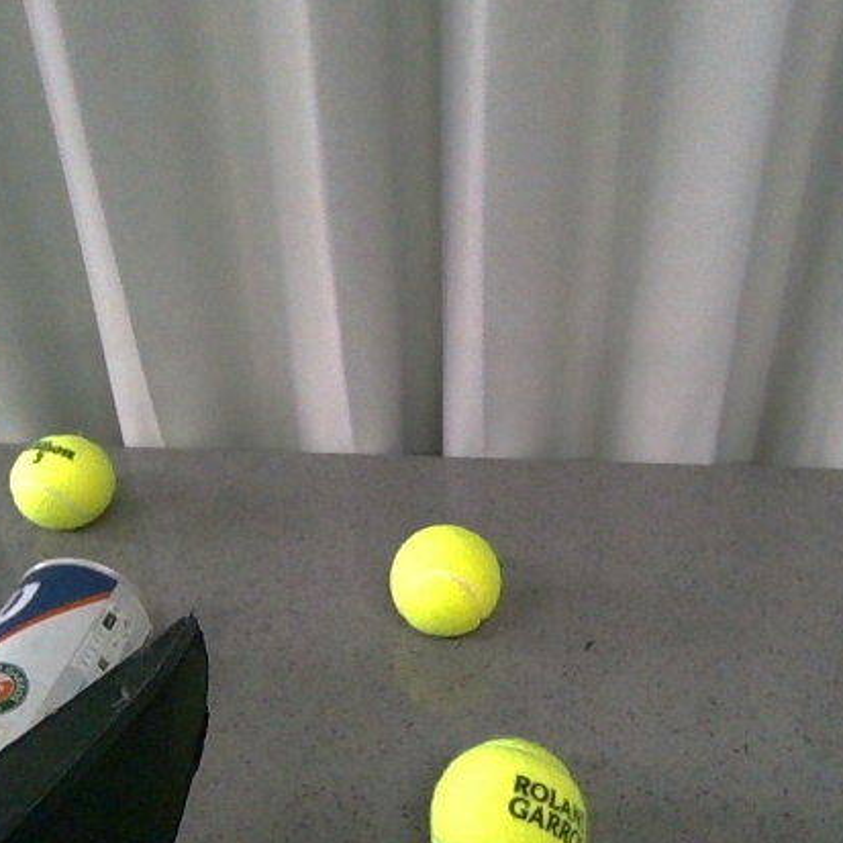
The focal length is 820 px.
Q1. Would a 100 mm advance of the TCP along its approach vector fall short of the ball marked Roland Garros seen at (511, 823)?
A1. yes

